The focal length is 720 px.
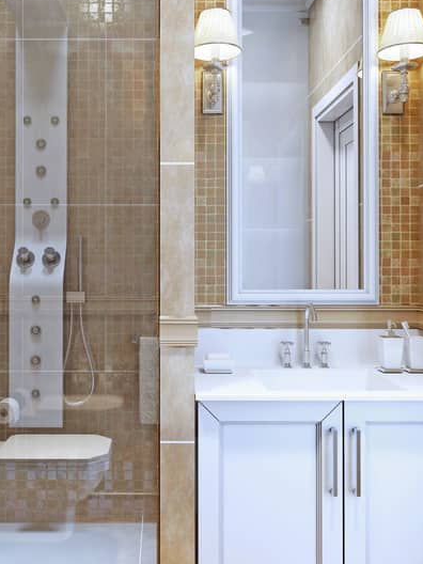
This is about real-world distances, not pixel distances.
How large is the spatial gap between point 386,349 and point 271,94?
0.98m

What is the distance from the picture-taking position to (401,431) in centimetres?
213

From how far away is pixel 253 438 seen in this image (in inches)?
81.9

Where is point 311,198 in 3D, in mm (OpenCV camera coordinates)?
(358, -304, 2615)

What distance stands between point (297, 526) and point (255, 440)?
27 cm

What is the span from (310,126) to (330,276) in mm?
545

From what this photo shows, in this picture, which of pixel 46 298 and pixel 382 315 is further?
pixel 382 315

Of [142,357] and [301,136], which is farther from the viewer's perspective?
[301,136]

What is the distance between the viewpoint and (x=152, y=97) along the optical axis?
77.5 inches

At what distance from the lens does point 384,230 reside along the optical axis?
8.73 feet

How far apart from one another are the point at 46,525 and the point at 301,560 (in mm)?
726

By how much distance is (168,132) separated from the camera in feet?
6.40

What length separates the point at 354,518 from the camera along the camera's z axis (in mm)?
2100

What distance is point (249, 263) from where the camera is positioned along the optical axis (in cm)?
261

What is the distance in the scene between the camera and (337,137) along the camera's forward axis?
2.62 m

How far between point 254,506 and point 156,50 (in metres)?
1.31

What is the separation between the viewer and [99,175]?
1964 millimetres

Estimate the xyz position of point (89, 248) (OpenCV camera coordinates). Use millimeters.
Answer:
(-338, -94, 1967)

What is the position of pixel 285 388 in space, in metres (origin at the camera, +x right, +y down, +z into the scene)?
(0.24, 0.34, 2.35)

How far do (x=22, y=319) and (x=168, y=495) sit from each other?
24.8 inches

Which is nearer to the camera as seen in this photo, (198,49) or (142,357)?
(142,357)
